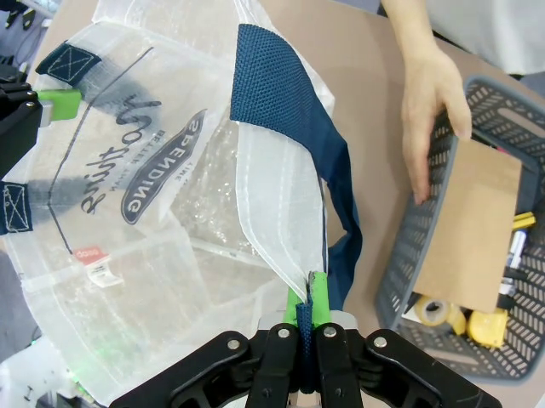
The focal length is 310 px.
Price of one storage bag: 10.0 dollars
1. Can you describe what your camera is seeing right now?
Green-tipped grippers are holding a translucent white bag with dark blue straps over a table, beside a grey basket of items and a person's hand.
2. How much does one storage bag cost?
10.0 dollars
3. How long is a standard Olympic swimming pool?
An Olympic swimming pool is 50 metres long.
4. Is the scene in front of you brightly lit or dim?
It is brightly lit.
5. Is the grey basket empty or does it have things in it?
The basket has several things in it.
6. Pixel <269, 330> or pixel <459, 319>: which one is nearer the camera?
Pixel <269, 330>.
7. how far away is the point at <434, 310> from the camera in this shot
0.376 metres.
8. does pixel <289, 150> sit closer to the lens than pixel <446, 220> does
Answer yes or no.
Yes.
